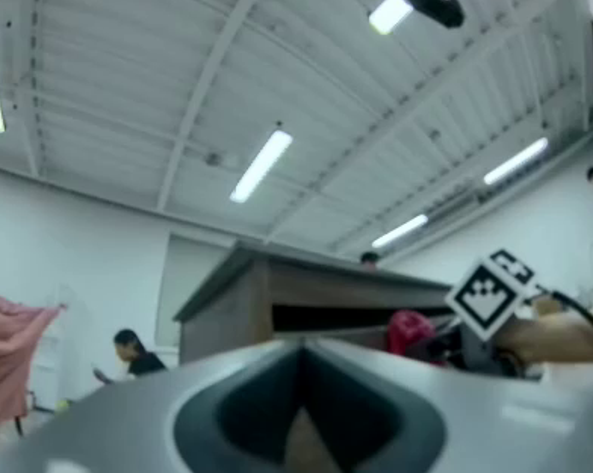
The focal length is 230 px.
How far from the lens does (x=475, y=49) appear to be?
4.784 feet

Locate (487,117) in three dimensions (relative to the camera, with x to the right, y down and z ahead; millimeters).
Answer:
(2552, -1572, 2272)

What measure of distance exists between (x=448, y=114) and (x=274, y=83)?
6.901 ft

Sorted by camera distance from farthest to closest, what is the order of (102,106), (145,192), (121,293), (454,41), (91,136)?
(145,192) > (121,293) > (91,136) > (102,106) > (454,41)

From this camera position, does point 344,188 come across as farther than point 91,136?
Yes

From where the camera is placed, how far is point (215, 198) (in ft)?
10.61

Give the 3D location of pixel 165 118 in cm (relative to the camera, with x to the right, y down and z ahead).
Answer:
(-137.5, -122.9, 202.5)

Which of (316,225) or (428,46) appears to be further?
(316,225)

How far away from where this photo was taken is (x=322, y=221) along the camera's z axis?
408.7cm

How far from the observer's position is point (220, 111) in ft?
6.78

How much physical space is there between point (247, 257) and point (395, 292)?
27.5 cm

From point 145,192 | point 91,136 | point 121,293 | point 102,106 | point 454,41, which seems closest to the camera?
point 454,41

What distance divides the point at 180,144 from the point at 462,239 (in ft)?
16.62

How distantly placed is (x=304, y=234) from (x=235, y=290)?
13.719 feet

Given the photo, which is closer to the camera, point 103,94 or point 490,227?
point 103,94

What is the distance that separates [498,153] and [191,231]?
15.733 feet

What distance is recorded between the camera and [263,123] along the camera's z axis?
226.2cm

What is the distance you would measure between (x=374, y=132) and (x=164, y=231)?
3169mm

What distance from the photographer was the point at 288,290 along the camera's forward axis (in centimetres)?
24.6

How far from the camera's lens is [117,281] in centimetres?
242.2

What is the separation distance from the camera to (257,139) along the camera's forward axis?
8.002 ft

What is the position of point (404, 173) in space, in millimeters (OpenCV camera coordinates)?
(1624, -947, 3151)

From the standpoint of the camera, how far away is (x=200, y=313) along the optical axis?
393 millimetres
